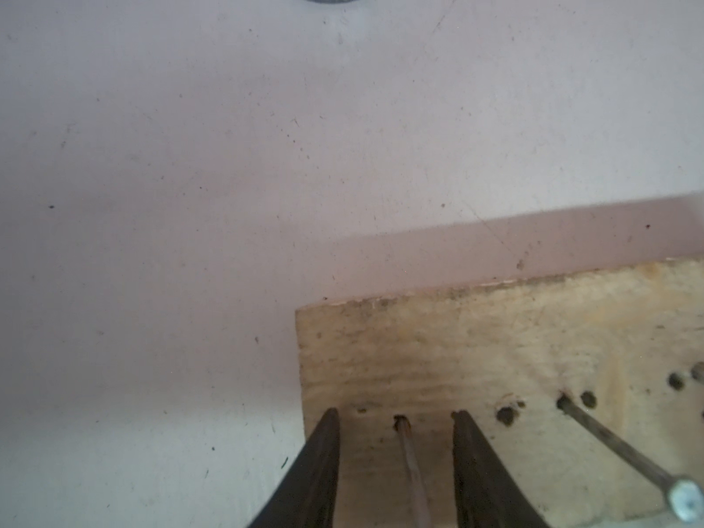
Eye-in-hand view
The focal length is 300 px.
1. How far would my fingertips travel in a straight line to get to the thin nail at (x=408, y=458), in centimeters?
0.9
